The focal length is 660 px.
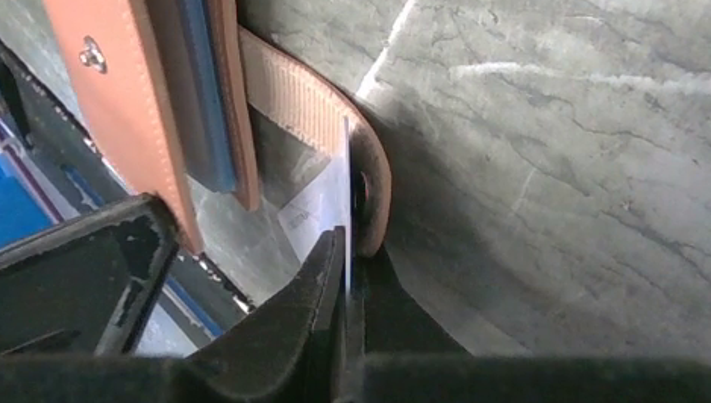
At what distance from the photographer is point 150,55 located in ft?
0.436

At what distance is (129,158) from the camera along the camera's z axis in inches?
7.14

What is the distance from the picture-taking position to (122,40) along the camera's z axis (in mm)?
137

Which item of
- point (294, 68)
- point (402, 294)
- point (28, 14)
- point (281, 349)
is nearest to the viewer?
point (281, 349)

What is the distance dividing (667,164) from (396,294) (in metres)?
0.044

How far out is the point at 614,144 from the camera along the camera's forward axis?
0.088m

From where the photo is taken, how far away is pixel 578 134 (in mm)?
92

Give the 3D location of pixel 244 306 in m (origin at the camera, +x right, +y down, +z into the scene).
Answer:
(-0.045, 0.043, 0.277)

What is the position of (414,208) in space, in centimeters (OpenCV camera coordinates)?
(1.2, 0.1, 13.6)

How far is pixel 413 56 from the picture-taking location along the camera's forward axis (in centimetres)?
10.9

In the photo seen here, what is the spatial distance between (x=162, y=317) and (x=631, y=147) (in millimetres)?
374

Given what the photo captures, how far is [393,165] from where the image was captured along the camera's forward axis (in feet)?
0.435

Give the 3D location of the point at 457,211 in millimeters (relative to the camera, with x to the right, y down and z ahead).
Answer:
(19, 2, 125)

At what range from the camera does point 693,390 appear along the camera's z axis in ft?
0.105

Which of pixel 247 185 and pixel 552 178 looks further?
pixel 247 185

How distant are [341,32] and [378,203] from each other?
0.036 meters

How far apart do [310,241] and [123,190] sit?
0.178 m

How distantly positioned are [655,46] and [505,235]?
5.0 cm

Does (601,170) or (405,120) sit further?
(405,120)

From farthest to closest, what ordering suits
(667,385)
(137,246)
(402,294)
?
(137,246) > (402,294) > (667,385)

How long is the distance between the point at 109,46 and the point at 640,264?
116 millimetres

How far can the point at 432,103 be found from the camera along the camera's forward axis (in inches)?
4.41

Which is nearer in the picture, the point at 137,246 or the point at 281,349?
the point at 281,349
